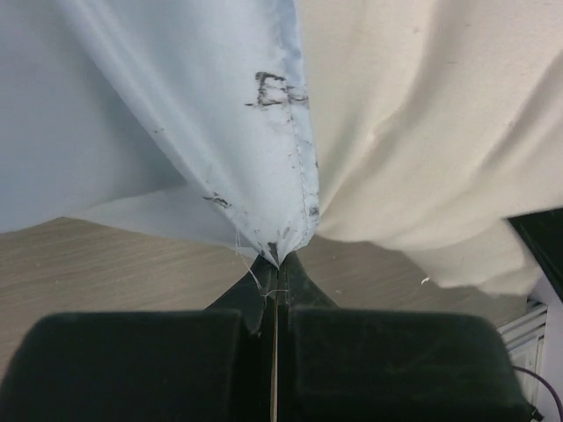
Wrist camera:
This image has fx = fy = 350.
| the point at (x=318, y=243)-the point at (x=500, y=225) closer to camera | point at (x=500, y=225) |
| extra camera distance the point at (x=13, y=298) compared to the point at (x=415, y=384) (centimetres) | 27.5 |
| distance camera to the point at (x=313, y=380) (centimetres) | 3.2 |
